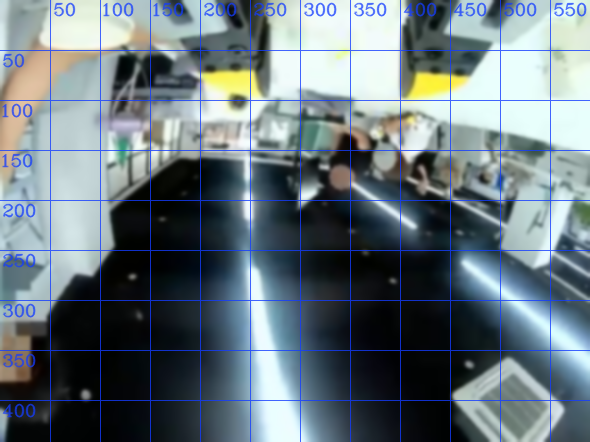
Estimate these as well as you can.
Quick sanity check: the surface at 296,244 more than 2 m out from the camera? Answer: Yep.
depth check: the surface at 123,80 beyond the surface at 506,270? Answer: Nope.
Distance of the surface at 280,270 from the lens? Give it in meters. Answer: 3.18 m.
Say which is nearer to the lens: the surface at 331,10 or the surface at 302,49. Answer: The surface at 331,10.
